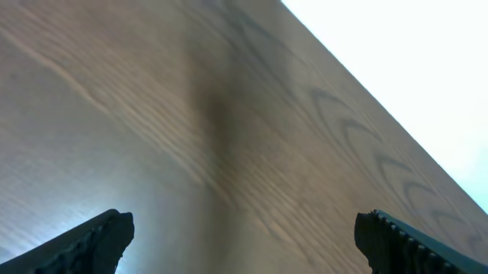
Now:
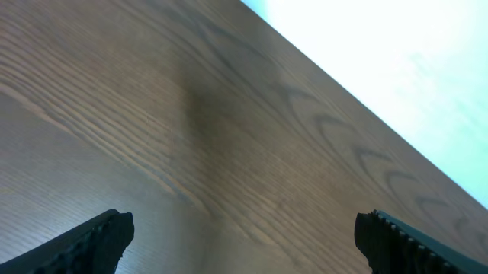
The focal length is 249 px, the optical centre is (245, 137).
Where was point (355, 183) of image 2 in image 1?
[374, 190]
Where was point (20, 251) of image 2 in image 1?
[60, 224]
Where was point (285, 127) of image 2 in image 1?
[312, 129]
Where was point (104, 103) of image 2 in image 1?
[143, 89]
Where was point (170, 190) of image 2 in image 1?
[199, 180]
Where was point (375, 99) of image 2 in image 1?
[402, 109]
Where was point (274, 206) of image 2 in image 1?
[296, 205]
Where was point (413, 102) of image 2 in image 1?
[442, 116]
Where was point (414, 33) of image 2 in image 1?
[456, 48]
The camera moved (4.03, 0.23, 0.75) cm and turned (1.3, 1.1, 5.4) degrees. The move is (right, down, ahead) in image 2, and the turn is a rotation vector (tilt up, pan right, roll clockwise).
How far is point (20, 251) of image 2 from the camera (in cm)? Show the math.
Same point in image 1: (60, 224)
Lens distortion: small
Without the rotation = (60, 224) rotated by (-1.3, -1.1, -5.4) degrees = (60, 249)
Disparity in x = 60 - 20 = 40 px
Pixels from centre = 60 - 245 = -185 px
Depth = (focal length · move right - pixels from centre · move ahead) / disparity = (249 · 4.03 - (-185) · 0.75) / 40 = (1003.47 - (-138.75)) / 40 = 1142.22 / 40 = 28.6 cm
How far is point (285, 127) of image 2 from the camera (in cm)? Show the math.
Same point in image 1: (312, 129)
Lens distortion: small
Without the rotation = (312, 129) rotated by (-1.3, -1.1, -5.4) degrees = (306, 129)
Disparity in x = 306 - 285 = 21 px
Pixels from centre = 306 - 245 = 61 px
Depth = (focal length · move right - pixels from centre · move ahead) / disparity = (249 · 4.03 - 61 · 0.75) / 21 = (1003.47 - 45.75) / 21 = 957.72 / 21 = 45.6 cm
